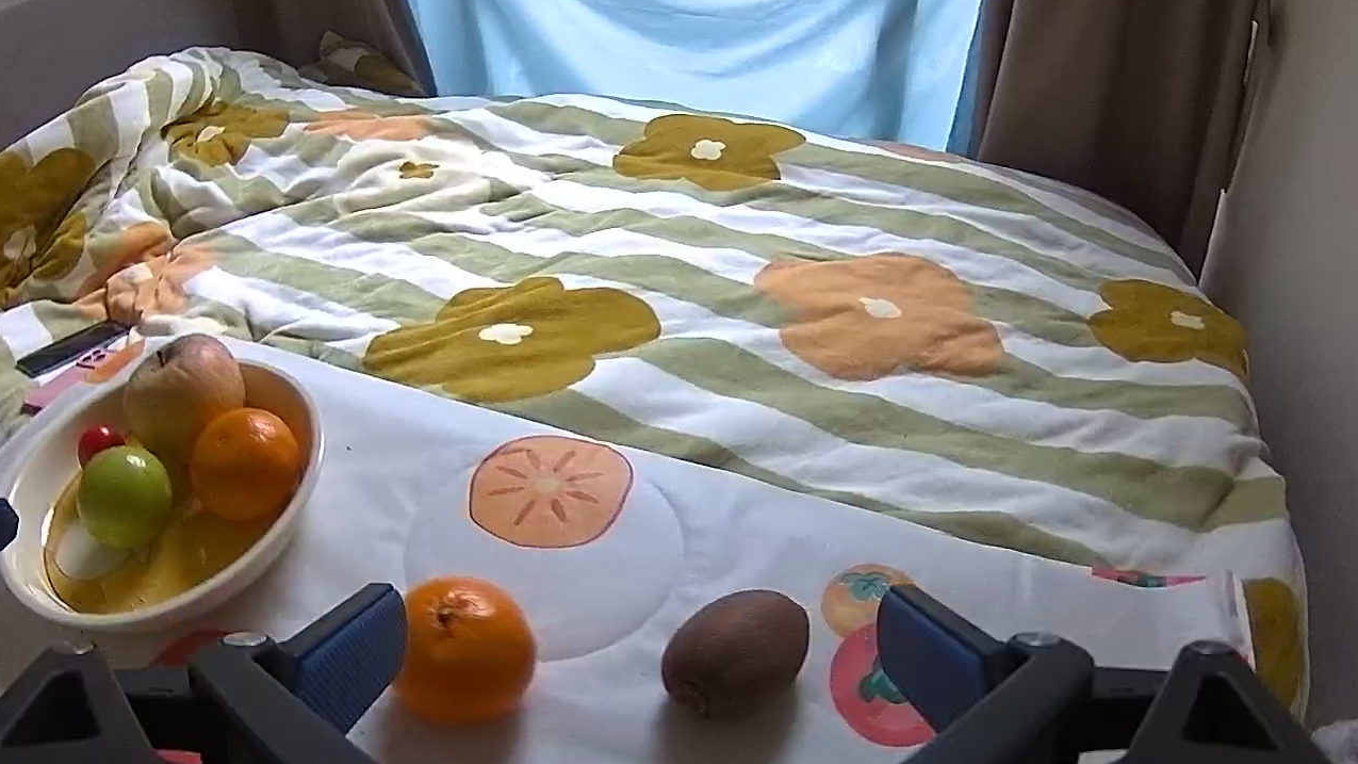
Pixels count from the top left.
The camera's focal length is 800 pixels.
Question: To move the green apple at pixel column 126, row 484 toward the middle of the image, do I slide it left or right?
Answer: right

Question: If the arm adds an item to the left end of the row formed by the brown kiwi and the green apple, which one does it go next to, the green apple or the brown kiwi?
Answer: the green apple

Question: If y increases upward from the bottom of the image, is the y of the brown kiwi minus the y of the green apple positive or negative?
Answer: negative

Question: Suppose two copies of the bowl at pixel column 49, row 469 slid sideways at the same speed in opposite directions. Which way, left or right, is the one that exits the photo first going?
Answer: left

